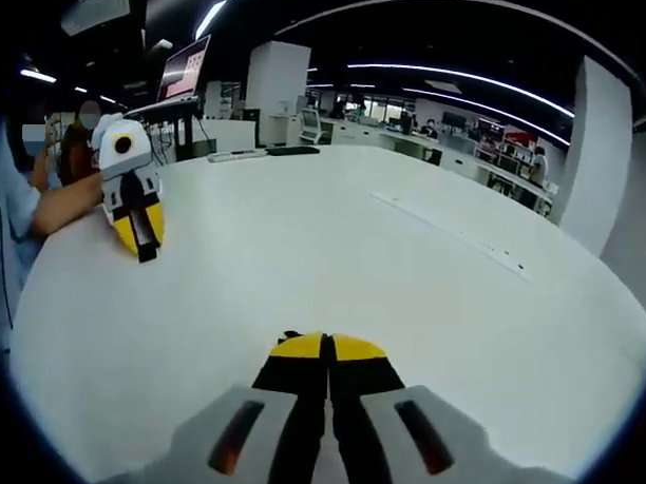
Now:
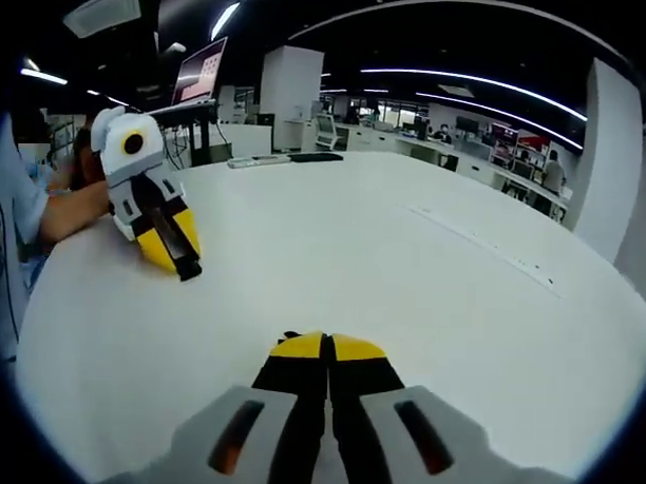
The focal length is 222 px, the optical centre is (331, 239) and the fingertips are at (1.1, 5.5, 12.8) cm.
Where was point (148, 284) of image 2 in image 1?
[136, 273]
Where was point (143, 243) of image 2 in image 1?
[119, 229]
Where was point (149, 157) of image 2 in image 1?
[136, 157]
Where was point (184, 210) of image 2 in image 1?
[156, 203]
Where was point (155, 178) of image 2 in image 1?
[141, 176]
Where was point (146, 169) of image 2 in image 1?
[134, 167]
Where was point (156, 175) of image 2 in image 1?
[142, 174]
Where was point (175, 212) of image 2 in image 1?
[148, 205]
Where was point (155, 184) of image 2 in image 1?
[140, 181]
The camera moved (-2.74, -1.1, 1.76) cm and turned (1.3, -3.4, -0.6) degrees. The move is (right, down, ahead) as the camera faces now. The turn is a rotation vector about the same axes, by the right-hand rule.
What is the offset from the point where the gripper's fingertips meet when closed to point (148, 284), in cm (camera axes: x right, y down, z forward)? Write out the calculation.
In image 1: (136, 273)
Lens distortion: too large to triangulate
Depth ≈ 14.2 cm
Right of the camera ≈ -16.0 cm
Down from the camera ≈ 4.0 cm
Offset = (right, down, depth) - fingertips = (-16.0, 4.0, 14.2) - (1.1, 5.5, 12.8) = (-17.1, -1.5, 1.4) cm
Between the fingers? no
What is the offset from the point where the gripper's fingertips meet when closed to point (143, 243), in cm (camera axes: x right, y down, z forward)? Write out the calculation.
In image 1: (119, 229)
Lens distortion: too large to triangulate
Depth ≈ 14.7 cm
Right of the camera ≈ -17.0 cm
Down from the camera ≈ 0.4 cm
Offset = (right, down, depth) - fingertips = (-17.0, 0.4, 14.7) - (1.1, 5.5, 12.8) = (-18.1, -5.1, 1.9) cm
Between the fingers? no
